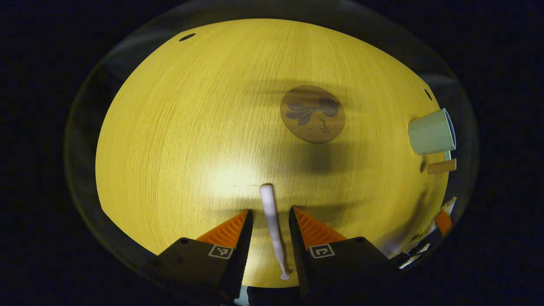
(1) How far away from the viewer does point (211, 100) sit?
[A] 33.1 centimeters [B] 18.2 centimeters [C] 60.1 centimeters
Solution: [B] 18.2 centimeters
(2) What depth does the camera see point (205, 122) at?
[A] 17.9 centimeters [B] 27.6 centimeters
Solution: [A] 17.9 centimeters
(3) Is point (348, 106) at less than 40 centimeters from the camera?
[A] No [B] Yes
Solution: [B] Yes
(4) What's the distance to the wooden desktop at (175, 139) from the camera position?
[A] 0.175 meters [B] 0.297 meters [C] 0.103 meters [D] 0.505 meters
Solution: [A] 0.175 meters
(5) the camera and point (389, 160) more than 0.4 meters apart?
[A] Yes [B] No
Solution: [B] No
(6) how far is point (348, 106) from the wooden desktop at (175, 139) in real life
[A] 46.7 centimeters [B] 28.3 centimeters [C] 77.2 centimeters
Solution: [B] 28.3 centimeters
